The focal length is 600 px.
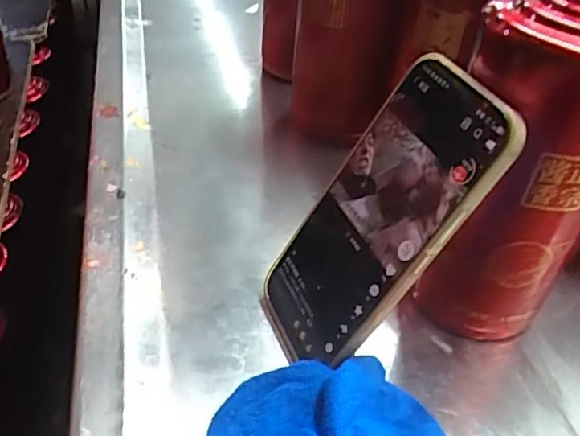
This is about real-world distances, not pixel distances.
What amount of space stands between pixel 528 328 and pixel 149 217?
0.804ft

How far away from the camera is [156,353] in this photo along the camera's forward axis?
0.310m

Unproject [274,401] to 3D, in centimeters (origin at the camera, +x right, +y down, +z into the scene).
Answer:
(-0.7, 8.2, 27.0)

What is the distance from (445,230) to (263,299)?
0.131 m

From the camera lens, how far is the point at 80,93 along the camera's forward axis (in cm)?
121.8

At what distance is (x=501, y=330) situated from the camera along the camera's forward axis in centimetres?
33.2

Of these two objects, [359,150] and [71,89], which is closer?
[359,150]

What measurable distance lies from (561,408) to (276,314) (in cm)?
15.6

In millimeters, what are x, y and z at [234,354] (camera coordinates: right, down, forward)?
(-30, 73, 320)

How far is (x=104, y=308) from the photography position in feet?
1.087

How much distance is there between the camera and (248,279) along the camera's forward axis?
36.2 centimetres

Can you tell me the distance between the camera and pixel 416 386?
1.018 ft

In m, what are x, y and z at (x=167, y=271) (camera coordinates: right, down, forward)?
(-0.075, 0.033, 0.366)

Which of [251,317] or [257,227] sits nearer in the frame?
[251,317]

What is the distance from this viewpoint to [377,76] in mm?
450

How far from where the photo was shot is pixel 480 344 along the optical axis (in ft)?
1.108

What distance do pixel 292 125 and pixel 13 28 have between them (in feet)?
2.170

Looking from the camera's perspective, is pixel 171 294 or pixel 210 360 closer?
pixel 210 360

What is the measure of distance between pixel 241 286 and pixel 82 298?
90 mm

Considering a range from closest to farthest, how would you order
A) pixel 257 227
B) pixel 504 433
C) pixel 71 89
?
1. pixel 504 433
2. pixel 257 227
3. pixel 71 89

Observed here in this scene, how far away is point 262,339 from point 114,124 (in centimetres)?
24.4

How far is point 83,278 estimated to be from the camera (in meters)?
0.347

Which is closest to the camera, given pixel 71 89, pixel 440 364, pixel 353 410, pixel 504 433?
pixel 353 410
